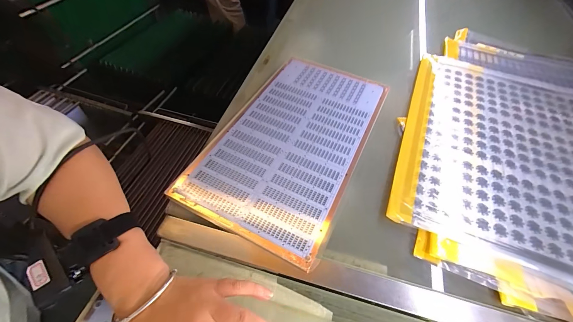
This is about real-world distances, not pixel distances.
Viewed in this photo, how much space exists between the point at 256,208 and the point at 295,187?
6.3 cm

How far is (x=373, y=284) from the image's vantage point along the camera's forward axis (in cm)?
30.5

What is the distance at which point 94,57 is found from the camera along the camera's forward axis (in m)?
1.01

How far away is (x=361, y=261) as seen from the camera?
32.7 centimetres

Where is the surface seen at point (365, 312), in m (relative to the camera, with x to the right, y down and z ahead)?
(0.088, 0.169, 0.292)

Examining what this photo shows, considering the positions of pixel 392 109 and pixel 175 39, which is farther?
pixel 175 39

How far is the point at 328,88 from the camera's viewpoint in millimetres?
510

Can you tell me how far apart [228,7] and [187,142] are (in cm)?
85.5

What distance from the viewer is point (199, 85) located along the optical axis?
1.07 m

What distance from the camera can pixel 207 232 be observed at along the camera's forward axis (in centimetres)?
33.8

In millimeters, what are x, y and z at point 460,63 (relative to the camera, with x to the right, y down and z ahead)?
(368, -205, 554)

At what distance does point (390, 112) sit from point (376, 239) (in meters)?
0.24

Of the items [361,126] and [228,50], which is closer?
[361,126]

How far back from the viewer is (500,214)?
346mm

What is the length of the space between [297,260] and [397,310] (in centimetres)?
12.1

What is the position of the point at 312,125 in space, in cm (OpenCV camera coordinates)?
(4.5, -6.1, 45.0)

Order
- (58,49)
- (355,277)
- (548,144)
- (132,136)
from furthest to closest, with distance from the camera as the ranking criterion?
(58,49), (132,136), (548,144), (355,277)

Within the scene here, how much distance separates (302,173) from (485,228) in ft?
0.81

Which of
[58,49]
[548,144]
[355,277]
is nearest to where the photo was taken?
[355,277]

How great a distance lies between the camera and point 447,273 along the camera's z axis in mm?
311

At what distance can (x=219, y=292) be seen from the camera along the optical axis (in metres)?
0.26

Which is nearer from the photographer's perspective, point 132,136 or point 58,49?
point 132,136

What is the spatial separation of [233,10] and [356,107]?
1117 mm
